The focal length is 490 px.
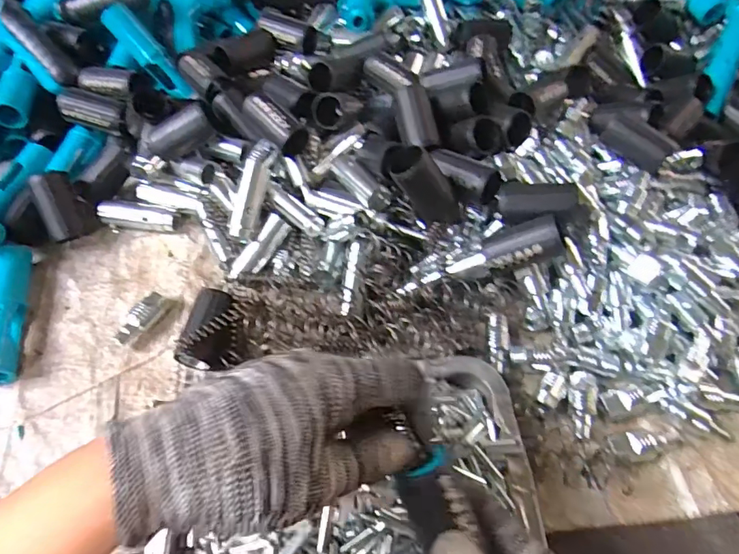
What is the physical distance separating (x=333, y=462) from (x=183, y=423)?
0.210 ft

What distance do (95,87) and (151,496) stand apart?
0.471 meters

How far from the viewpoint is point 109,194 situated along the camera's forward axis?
1.577ft

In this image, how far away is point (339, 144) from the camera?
0.475 m

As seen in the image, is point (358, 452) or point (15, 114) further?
point (15, 114)

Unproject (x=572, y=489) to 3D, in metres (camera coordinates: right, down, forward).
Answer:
(0.151, 0.158, 0.363)

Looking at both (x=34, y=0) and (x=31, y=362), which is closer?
(x=31, y=362)

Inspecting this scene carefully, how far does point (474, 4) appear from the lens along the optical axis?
24.43 inches

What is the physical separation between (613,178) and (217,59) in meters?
0.422

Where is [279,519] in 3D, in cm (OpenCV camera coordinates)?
(-3.6, 9.6, 19.4)

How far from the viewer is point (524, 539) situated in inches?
10.14

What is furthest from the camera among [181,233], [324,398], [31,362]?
[181,233]

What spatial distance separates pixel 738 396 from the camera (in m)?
0.396

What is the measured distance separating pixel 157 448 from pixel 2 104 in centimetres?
46.3

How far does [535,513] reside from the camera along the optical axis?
1.100ft

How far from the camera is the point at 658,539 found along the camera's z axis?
349mm

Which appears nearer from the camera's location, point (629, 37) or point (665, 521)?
point (665, 521)

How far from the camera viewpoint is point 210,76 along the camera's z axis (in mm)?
474

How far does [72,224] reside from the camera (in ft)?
1.498

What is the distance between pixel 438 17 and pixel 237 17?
0.258 metres

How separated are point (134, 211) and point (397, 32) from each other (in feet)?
1.230

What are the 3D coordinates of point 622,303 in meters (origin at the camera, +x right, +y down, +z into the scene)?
(0.214, 0.022, 0.412)

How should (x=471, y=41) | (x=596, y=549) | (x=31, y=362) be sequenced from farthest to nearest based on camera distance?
(x=471, y=41), (x=31, y=362), (x=596, y=549)
